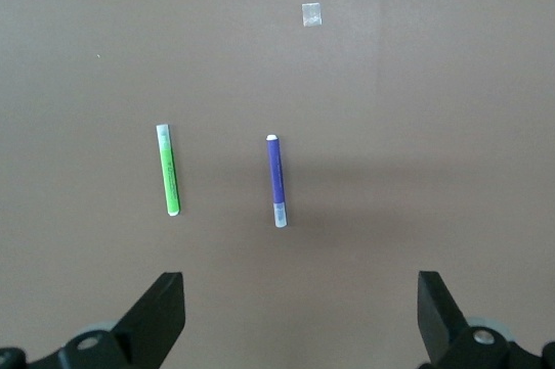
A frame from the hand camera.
Q: Which way should you move, and how far in each direction, so you point directly at the purple pen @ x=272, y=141? No need to be exact. Write numbers in words.
A: Seven centimetres left / one centimetre up.
Q: Tell me the along-axis distance from the gripper's tips to the purple pen. No need to be exact. Write numbers in words.
A: Thirty-nine centimetres.
